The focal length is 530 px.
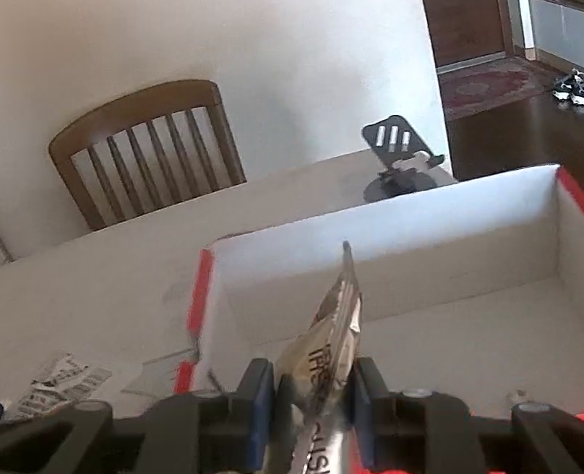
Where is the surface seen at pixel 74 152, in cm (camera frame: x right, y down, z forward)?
(-53.4, -20.6, 123.7)

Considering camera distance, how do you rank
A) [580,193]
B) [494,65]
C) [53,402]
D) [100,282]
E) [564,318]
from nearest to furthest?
[580,193] < [564,318] < [53,402] < [100,282] < [494,65]

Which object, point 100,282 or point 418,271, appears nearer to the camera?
point 418,271

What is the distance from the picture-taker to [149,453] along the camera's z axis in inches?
2.86

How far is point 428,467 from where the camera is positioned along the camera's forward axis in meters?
0.07

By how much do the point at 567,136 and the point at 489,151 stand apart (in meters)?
0.37

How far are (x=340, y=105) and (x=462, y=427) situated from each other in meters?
1.34

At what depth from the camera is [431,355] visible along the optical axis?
394mm

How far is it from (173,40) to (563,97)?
1921mm

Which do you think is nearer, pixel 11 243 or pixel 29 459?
pixel 29 459

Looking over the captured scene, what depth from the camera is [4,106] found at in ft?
3.96

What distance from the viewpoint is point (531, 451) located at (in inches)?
2.88

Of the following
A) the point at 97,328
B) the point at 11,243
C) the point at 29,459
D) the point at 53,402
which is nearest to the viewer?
the point at 29,459

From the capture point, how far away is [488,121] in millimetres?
2348

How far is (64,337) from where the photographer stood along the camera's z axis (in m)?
0.55

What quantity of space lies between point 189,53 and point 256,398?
4.108 feet

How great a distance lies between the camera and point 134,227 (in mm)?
709

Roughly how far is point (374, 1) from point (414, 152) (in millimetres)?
840

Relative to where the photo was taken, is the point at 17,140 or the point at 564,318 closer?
the point at 564,318

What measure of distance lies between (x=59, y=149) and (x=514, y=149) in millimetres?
1733

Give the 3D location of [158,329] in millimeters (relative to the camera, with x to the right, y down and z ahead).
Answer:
(-132, 91, 517)

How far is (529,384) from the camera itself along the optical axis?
343mm

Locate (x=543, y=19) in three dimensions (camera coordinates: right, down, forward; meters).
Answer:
(1.383, -1.216, 2.583)
